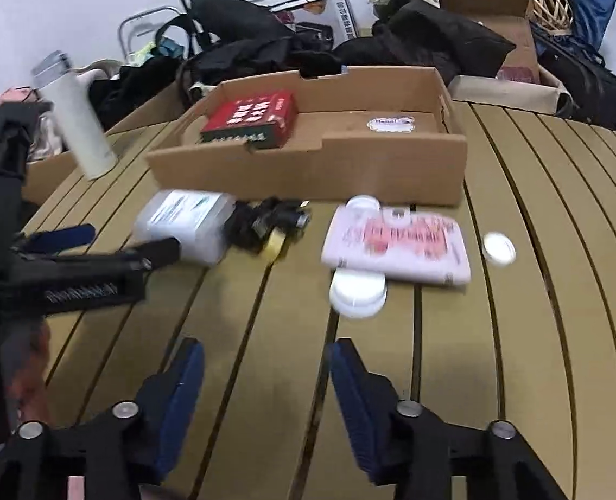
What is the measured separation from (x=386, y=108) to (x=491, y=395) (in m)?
0.380

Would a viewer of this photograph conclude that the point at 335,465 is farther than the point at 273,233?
No

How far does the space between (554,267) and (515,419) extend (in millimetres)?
136

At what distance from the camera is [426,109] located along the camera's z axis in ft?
1.350

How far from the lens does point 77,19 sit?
83.4 cm

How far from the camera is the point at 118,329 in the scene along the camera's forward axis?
9.69 inches

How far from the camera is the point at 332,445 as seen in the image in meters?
0.168

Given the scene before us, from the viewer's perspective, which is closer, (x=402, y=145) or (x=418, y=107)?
(x=402, y=145)

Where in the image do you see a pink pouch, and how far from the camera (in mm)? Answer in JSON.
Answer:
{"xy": [398, 241], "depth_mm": 233}

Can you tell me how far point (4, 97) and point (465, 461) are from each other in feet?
5.446

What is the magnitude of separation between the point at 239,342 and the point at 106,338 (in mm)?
124

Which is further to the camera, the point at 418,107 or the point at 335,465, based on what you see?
the point at 418,107

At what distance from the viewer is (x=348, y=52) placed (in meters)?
0.687

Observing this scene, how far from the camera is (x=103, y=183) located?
0.443 m

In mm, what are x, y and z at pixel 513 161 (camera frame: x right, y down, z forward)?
(243, -103, 328)

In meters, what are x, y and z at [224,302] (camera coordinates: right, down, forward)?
(-0.064, 0.041, 0.251)

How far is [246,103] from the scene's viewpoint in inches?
17.38

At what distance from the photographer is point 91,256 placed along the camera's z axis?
14.0cm
